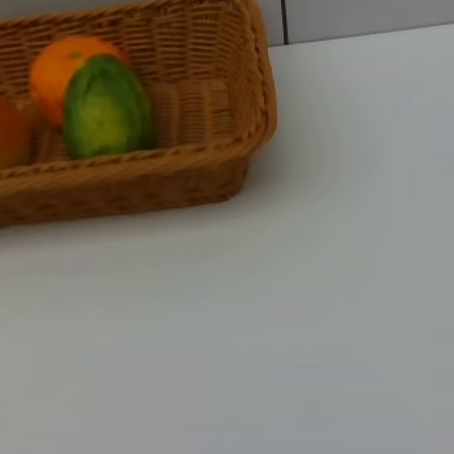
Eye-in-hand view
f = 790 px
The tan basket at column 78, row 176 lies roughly 39.8 cm from the fingertips.
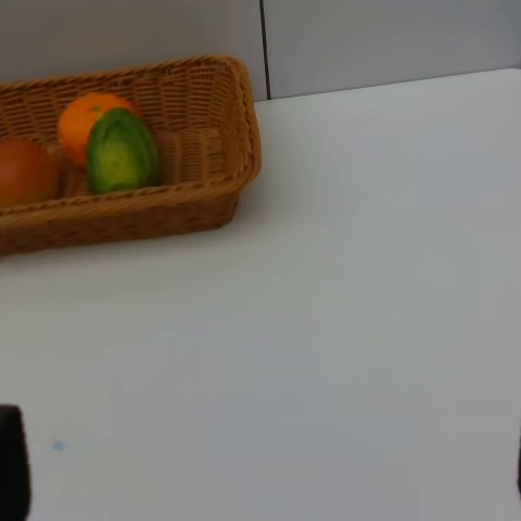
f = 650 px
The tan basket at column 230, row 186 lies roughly 38.9 cm from the fingertips.
